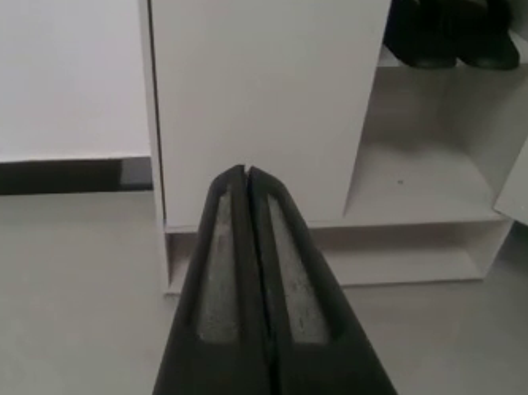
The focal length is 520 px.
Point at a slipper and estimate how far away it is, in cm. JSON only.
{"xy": [476, 7], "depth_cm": 66.2}
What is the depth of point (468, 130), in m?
0.79
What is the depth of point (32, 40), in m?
0.77
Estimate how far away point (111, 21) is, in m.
0.76
